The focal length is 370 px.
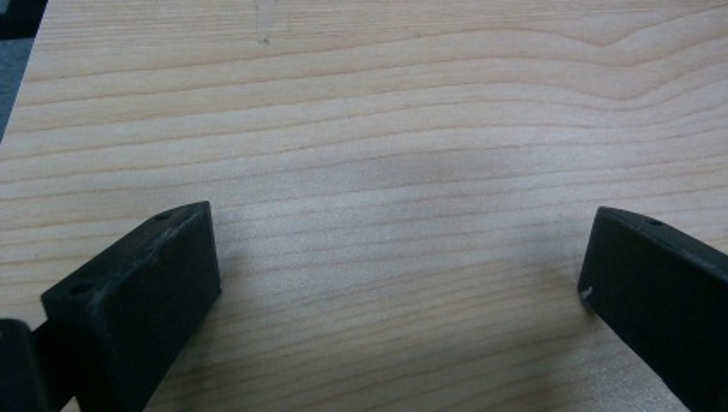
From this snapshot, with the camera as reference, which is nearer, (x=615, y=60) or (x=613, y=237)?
(x=613, y=237)

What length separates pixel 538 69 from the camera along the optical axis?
5.61 inches

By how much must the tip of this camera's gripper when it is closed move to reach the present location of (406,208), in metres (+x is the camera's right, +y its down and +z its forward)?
(0.004, -0.007, 0.006)

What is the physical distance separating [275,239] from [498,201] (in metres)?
0.072

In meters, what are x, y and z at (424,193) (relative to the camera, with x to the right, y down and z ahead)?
(0.020, -0.004, 0.122)

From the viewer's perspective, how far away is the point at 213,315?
10.6 centimetres

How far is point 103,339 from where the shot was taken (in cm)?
5.6

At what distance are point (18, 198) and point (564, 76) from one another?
0.194 meters

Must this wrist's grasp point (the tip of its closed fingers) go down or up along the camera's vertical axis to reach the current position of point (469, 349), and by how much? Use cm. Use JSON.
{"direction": "down", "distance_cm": 3.3}

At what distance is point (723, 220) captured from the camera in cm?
12.2

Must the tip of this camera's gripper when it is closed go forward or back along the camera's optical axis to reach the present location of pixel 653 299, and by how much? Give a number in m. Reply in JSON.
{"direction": "back", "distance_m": 0.041}

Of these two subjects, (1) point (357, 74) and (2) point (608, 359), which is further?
(1) point (357, 74)

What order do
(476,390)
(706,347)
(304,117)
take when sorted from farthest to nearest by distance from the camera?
(304,117), (476,390), (706,347)

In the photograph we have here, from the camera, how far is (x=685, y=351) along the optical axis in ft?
0.220

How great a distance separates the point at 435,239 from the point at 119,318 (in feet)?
0.276

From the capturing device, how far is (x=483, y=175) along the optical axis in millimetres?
125

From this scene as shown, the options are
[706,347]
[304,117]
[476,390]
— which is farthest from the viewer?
[304,117]

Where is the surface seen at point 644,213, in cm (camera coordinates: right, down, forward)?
(9.3, 0.2, 12.2)

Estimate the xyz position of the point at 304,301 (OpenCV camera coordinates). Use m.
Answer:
(-0.017, 0.028, 0.108)

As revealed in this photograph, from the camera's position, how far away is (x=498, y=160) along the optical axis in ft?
0.418

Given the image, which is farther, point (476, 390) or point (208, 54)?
point (208, 54)

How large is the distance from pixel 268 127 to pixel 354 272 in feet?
0.194

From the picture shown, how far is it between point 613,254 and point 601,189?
2.05 inches

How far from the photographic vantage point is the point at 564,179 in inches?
4.93

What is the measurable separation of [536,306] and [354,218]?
60mm

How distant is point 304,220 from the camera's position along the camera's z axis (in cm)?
11.8

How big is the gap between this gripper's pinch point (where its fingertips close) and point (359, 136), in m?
0.037
